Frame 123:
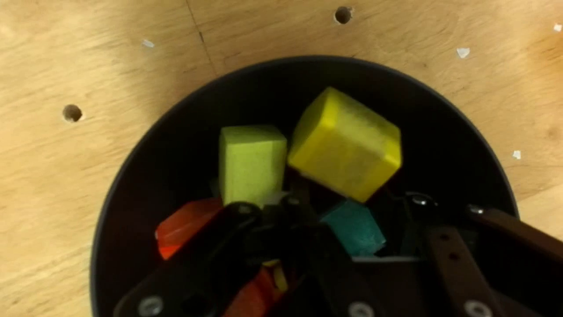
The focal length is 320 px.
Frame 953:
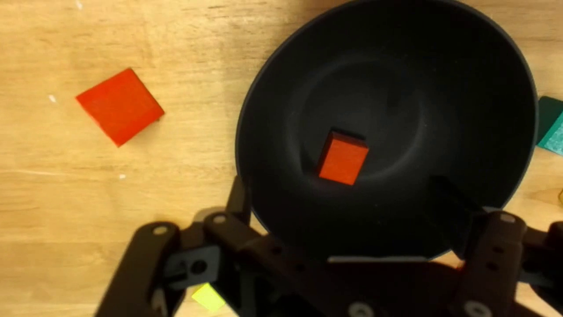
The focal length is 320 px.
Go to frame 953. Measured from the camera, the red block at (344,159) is 0.238 m away.
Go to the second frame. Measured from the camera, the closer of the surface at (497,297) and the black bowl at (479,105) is the surface at (497,297).
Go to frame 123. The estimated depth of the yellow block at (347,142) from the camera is 0.134 m.
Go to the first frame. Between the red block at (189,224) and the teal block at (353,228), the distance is 0.080 m.
